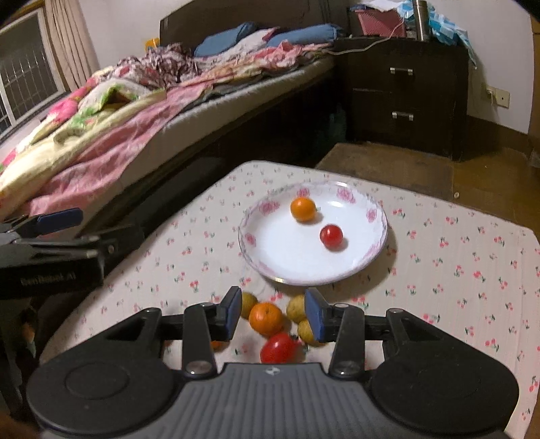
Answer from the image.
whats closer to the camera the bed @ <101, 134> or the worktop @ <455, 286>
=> Weighing the bed @ <101, 134> against the worktop @ <455, 286> for camera distance, the nearer is the worktop.
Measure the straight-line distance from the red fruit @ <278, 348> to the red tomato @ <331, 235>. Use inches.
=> The red tomato @ <331, 235> lies at a distance from the red fruit @ <278, 348> of about 5.8 inches.
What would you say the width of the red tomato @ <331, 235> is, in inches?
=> The red tomato @ <331, 235> measures 1.1 inches across.
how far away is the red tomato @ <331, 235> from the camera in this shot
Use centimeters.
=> From the viewpoint of this photo, the red tomato @ <331, 235> is 29.3 centimeters away.
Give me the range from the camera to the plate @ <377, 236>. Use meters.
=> Seen from the camera, the plate @ <377, 236> lies at a depth of 0.277 meters.
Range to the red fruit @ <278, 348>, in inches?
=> Measured from the camera, the red fruit @ <278, 348> is 8.3 inches away.
